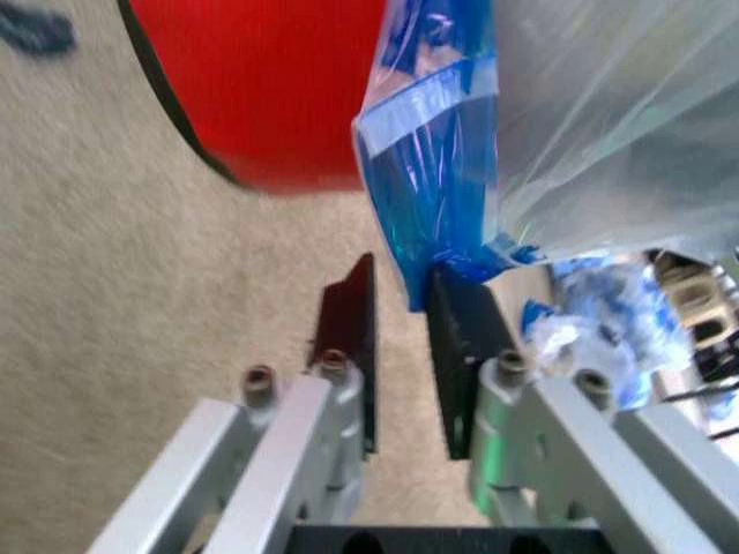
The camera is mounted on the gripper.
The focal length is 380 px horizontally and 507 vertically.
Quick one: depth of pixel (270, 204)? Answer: Roughly 48.3 centimeters
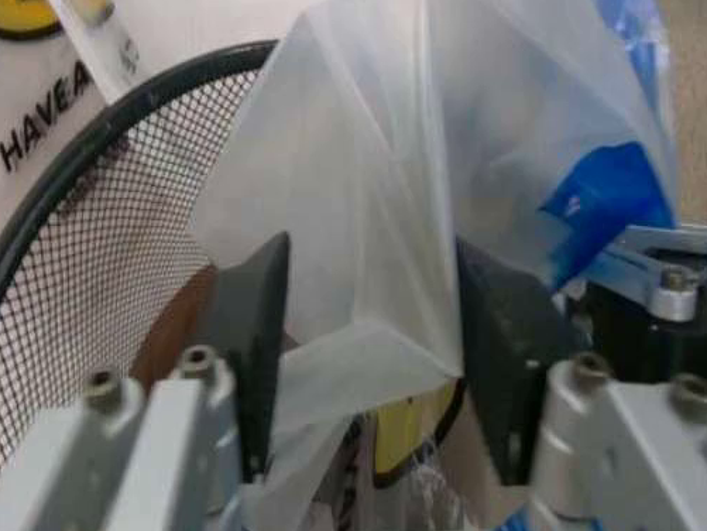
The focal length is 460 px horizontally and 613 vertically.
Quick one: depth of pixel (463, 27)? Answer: Roughly 13.2 centimeters
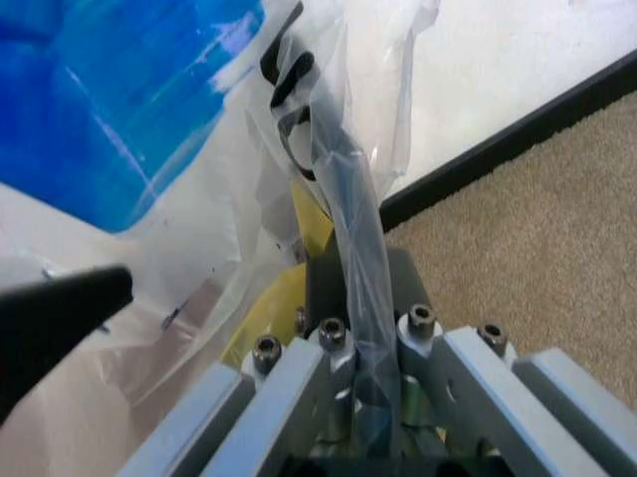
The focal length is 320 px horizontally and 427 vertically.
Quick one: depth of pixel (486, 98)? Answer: Roughly 44.0 centimeters
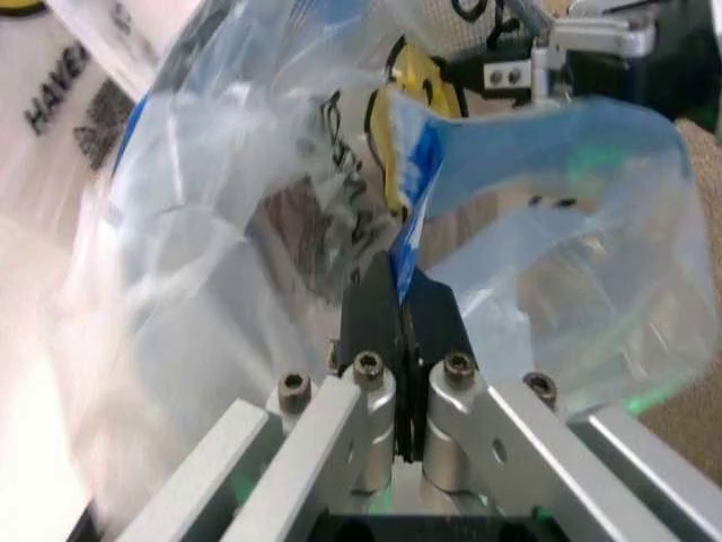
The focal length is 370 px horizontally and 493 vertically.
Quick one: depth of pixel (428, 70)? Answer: Roughly 21.7 centimeters
